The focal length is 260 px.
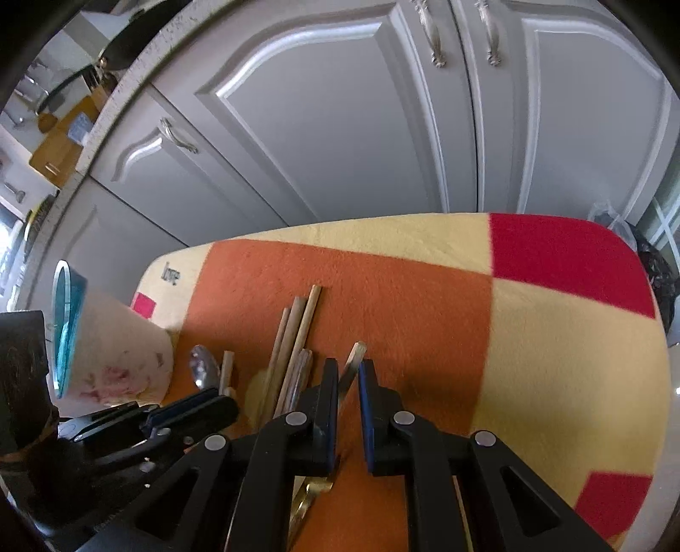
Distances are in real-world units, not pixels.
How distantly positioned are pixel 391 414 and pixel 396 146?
1.324 ft

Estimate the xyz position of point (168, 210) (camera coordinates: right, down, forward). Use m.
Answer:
(-0.497, -0.259, 0.600)

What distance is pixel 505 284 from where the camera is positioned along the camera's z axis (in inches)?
5.03

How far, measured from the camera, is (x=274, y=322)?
0.183m

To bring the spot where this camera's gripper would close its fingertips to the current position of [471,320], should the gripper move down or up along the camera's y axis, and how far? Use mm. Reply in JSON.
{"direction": "up", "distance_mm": 26}

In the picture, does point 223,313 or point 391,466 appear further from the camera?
point 223,313

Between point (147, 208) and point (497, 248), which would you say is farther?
point (147, 208)

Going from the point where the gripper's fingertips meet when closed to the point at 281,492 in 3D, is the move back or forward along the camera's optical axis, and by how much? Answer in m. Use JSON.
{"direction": "back", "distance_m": 0.079}

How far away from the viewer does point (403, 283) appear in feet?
0.505

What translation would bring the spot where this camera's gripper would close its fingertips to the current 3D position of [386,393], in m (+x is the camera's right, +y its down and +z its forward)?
(0.016, -0.001, -0.033)

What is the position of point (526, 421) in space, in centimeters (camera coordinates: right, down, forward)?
(9.4, 6.2, 9.8)

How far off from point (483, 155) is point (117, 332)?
0.521m

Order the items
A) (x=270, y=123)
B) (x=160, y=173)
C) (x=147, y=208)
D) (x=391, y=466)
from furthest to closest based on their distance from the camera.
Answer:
(x=147, y=208) → (x=160, y=173) → (x=270, y=123) → (x=391, y=466)

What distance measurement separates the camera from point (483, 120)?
270mm

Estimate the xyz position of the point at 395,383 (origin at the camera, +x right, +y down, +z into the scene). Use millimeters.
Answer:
(28, 44, 135)

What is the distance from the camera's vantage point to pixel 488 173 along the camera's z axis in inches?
14.28

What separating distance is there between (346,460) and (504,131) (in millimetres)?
442

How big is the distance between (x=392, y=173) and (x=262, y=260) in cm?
32.3

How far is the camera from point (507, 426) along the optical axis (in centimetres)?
10.2

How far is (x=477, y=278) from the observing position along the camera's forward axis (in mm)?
136

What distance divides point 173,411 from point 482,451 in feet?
0.489

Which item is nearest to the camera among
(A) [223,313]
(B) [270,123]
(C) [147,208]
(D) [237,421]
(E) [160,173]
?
(D) [237,421]

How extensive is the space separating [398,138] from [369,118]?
0.057m

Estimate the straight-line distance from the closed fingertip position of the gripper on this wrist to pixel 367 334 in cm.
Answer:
3.1

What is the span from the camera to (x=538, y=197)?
0.368 metres

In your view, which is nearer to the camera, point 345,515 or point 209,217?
point 345,515

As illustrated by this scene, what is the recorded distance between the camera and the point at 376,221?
179mm
